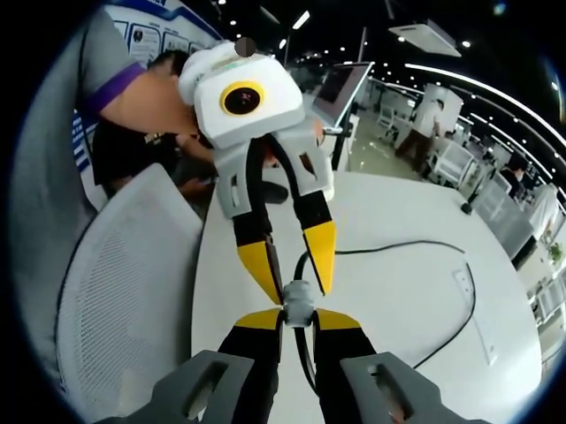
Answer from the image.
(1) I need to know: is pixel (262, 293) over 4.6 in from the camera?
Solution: yes
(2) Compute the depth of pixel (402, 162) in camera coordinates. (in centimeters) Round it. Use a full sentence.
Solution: In this image, the depth of pixel (402, 162) is roughly 313 cm.
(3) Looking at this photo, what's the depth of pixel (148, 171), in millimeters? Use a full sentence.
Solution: The estimated depth of pixel (148, 171) from the camera is 233 mm.
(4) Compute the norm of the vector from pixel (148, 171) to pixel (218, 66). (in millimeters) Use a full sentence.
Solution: The segment joining pixel (148, 171) and pixel (218, 66) has a length of 238 mm.
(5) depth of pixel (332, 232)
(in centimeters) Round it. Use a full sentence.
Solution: Looking through the camera, pixel (332, 232) is about 12 cm away.
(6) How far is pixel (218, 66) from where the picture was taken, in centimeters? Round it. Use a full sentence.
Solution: The distance from the camera to pixel (218, 66) is 9 cm.
